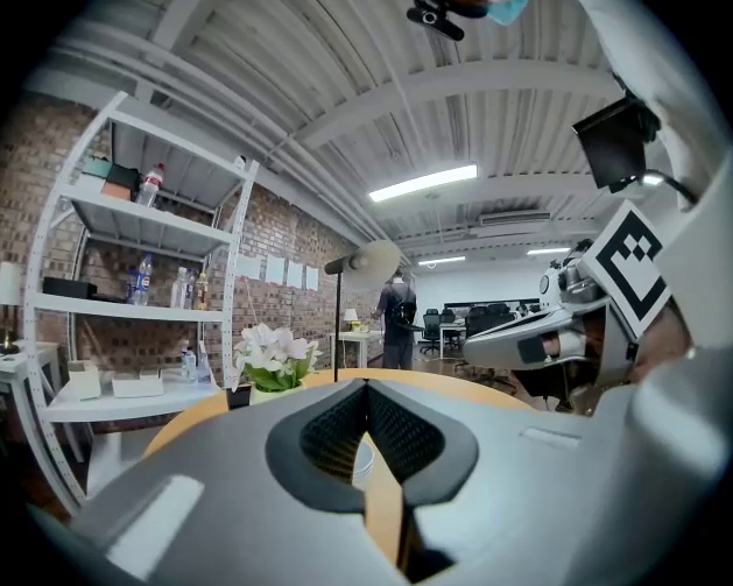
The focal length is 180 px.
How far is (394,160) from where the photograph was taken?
1933mm

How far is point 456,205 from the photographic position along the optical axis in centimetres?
280.2

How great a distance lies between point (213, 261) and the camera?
0.973 metres

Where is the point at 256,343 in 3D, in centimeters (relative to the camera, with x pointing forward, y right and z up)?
(25.7, -18.1, -8.3)

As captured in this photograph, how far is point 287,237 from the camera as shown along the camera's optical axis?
6.031 feet

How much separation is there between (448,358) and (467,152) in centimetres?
383.5

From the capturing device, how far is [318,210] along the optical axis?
2328mm

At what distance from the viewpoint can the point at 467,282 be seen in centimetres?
448.7

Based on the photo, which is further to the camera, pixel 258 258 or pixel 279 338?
pixel 258 258

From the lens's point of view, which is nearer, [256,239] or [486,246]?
[256,239]

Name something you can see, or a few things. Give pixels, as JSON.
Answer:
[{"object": "cup", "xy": [359, 459]}]

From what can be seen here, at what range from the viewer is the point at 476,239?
354.2cm

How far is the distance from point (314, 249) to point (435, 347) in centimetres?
388.2

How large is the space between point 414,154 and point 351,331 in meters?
2.670

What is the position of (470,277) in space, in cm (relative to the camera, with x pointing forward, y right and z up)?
(446.1, 286.5, 42.0)

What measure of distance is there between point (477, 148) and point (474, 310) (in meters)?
2.313

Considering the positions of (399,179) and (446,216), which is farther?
(446,216)

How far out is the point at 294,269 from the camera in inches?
75.46
